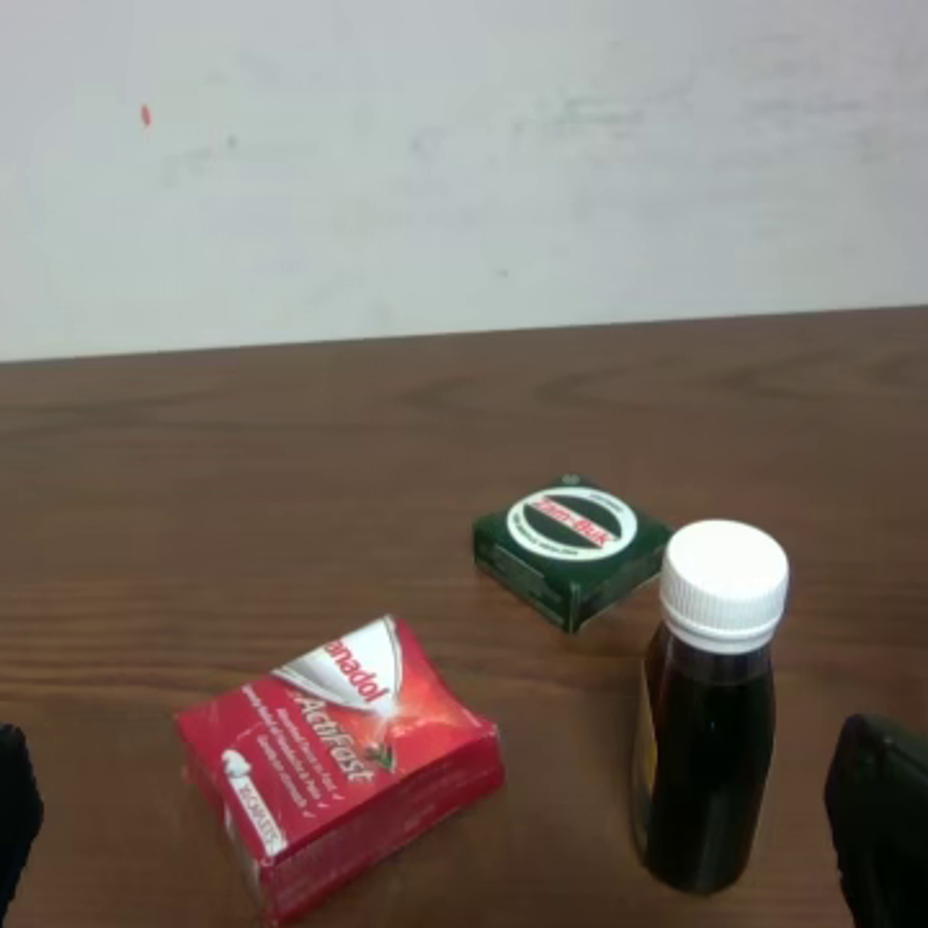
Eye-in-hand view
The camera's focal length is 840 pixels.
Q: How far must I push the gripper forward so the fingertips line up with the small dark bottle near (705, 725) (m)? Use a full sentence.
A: The axial distance from the jaws to the small dark bottle near (705, 725) is 0.095 meters.
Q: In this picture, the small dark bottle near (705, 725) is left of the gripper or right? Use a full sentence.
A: From the hand's current position, the small dark bottle near (705, 725) is to the right.
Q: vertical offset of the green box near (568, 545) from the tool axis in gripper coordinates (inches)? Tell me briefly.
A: It's 4.5 inches down.
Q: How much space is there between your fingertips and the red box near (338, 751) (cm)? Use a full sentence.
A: Measured at the fingertips, my distance to the red box near (338, 751) is 17.8 centimeters.
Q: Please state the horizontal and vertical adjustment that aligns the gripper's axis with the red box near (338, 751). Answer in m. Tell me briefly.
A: It's 0.022 meters left and 0.124 meters down.
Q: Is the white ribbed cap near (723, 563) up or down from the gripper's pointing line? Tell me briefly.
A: It's down.
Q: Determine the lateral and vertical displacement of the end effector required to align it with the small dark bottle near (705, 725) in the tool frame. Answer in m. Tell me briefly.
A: You'd move 0.077 meters right and 0.084 meters down.
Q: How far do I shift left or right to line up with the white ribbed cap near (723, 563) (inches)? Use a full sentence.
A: For the fingers to line up with the white ribbed cap near (723, 563), the hand should shift 3.1 inches right.
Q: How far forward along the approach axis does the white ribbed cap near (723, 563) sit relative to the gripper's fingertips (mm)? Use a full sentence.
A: Along the gripper's pointing direction, the white ribbed cap near (723, 563) lies ahead of the fingertips by 105 millimeters.
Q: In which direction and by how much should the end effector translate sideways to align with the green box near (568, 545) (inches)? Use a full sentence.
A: With respect to the gripper tips, the lateral displacement of the green box near (568, 545) is 2.6 inches right.
